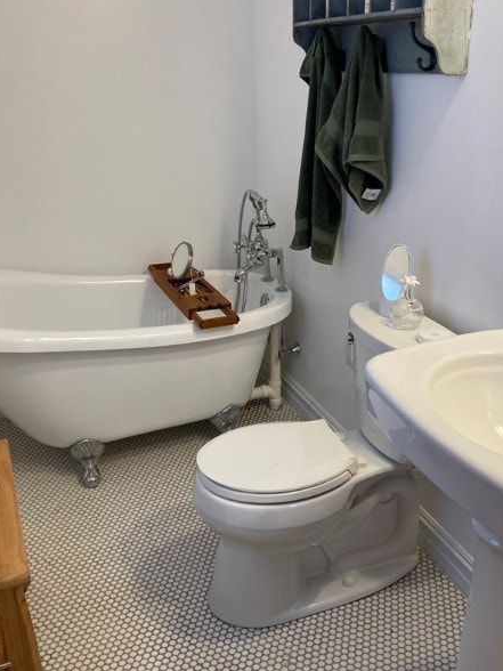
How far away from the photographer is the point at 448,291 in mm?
1664

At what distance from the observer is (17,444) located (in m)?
2.54

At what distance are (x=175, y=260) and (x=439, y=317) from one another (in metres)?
1.15

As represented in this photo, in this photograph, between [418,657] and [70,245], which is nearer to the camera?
[418,657]

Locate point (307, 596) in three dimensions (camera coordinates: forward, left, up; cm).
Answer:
(174, -15, -71)

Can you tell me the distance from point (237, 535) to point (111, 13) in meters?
1.92

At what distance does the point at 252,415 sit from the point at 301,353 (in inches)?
13.2

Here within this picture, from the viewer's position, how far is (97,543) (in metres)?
2.01

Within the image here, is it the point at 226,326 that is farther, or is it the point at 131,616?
the point at 226,326

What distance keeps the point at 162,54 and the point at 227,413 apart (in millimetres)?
1388

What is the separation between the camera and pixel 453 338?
122 cm

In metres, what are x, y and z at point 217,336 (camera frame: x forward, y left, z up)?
(2.16, 0.11, 0.00)

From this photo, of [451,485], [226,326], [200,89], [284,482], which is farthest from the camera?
[200,89]

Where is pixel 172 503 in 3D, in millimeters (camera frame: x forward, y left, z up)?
(2185, 267, -571)

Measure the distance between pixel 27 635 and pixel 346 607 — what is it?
85 centimetres

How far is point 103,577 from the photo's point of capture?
187cm

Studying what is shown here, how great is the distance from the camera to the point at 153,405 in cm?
225

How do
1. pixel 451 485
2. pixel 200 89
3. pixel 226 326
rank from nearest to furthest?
pixel 451 485 → pixel 226 326 → pixel 200 89

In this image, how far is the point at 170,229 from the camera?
273cm

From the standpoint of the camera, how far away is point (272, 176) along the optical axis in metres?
2.64

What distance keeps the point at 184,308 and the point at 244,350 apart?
0.26 meters

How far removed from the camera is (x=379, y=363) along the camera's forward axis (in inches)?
43.5

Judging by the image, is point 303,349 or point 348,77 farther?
point 303,349
